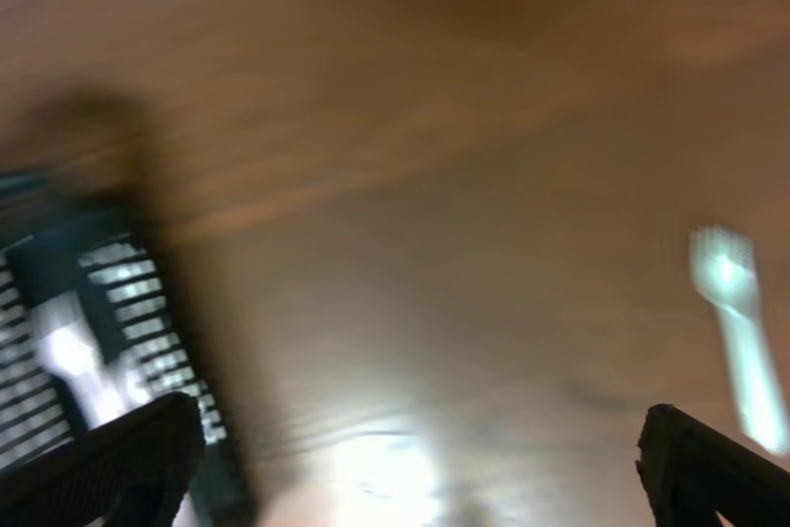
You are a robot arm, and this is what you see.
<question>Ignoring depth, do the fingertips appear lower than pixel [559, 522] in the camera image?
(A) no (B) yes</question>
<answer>(A)</answer>
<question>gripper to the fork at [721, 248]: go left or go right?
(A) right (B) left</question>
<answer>(A)</answer>
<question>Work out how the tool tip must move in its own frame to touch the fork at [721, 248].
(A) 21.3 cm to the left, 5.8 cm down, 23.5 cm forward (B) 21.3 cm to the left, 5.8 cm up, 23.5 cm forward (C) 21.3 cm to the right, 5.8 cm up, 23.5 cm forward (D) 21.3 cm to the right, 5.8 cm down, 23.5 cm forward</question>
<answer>(D)</answer>
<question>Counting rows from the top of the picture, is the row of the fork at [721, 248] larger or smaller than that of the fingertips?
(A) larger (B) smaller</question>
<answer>(B)</answer>
